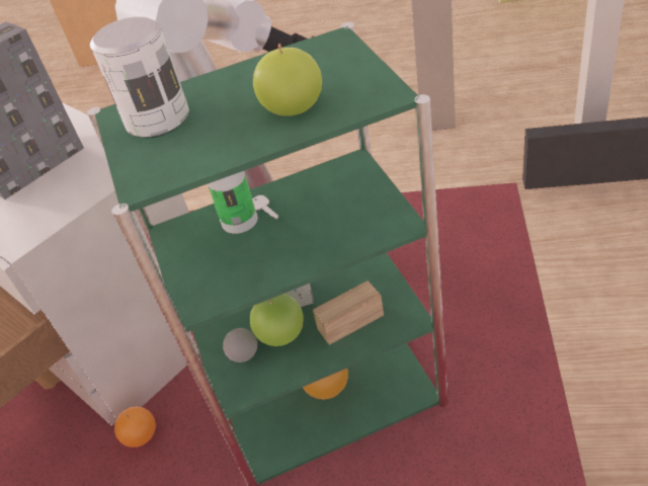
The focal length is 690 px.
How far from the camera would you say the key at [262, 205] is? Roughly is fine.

947 mm.

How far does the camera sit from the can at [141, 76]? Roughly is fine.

707 mm from the camera.

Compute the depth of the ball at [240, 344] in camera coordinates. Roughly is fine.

Maybe 974 mm.

